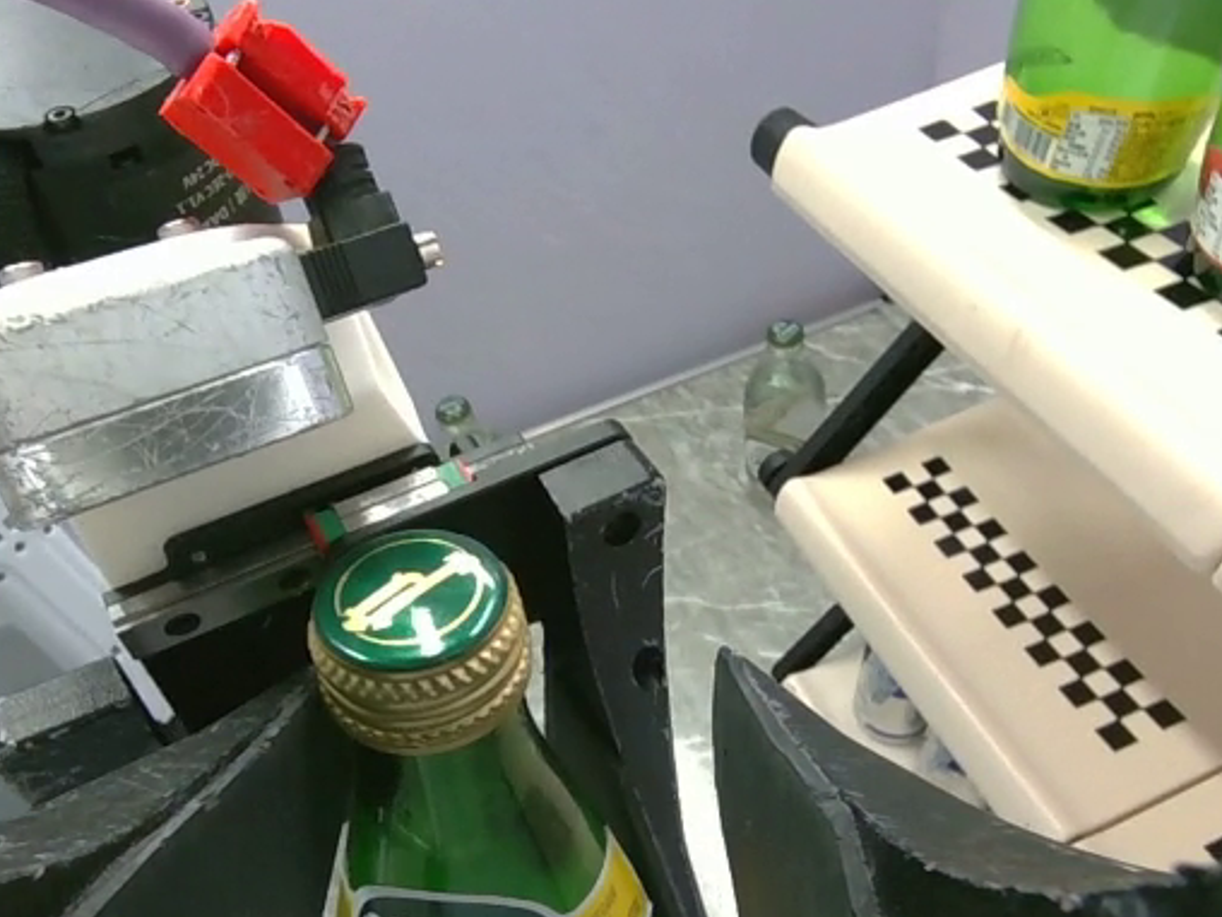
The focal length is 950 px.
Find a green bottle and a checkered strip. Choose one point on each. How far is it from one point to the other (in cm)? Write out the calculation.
Green bottle: at (1114, 68), depth ≈ 28.3 cm
Checkered strip: at (1105, 684), depth ≈ 42.8 cm
Gap across the image ≈ 22.1 cm
Depth gap = 42.8 − 28.3 = 14.5 cm
Distance = √(gap across the image² + depth gap²) = √(22.1² + 14.5²) = 26.4 cm
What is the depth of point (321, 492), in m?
0.16
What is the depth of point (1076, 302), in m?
0.29
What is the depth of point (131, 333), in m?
0.10
